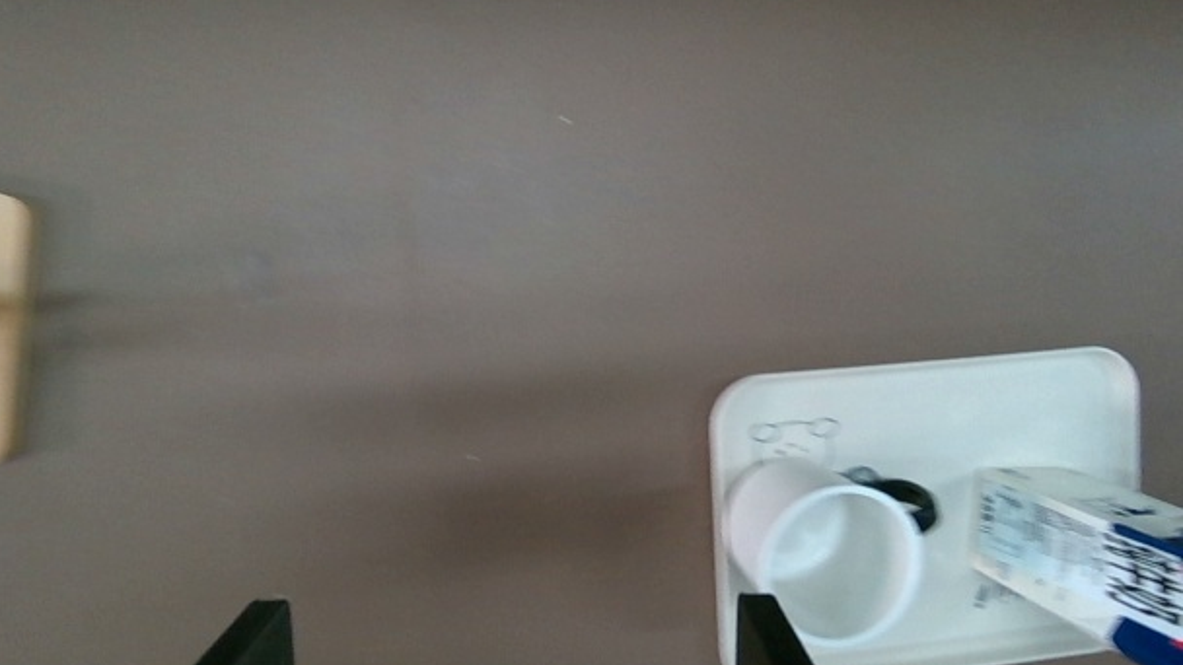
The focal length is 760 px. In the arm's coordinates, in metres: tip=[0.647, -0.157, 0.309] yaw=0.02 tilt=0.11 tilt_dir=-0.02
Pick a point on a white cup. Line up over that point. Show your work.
White cup: pixel (822, 543)
Where the gripper would land: (495, 383)
Gap right in the image ≈ 0.218 m
Gap up in the image ≈ -0.120 m
Image right, in the arm's axes = (cos(yaw), sin(yaw)) = (cos(0.02), sin(0.02)) = (1.000, 0.020)
Image up, in the arm's axes = (-sin(yaw), cos(yaw)) = (-0.020, 1.000)
Move = gap right × image right + gap up × image up = 0.218 × (1.000, 0.020) + (-0.120) × (-0.020, 1.000) = (0.220, -0.116) m
New position = tip + move = (0.647, -0.157) + (0.220, -0.116) = (0.867, -0.273) m
Length of the move = √(0.220² + (-0.116)²) = 0.249 m
Lined up before the move (within 0.02 m)? 0.249 ≥ 0.02, so no
